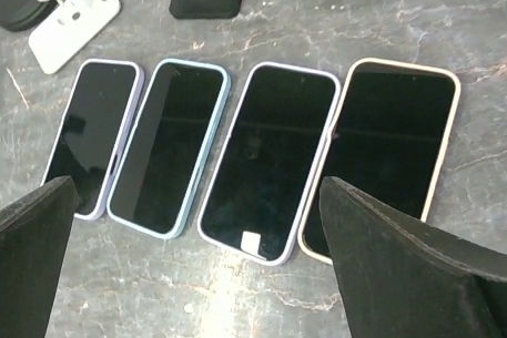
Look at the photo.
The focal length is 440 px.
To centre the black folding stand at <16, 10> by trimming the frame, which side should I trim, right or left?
Right

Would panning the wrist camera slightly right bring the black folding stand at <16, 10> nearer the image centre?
No

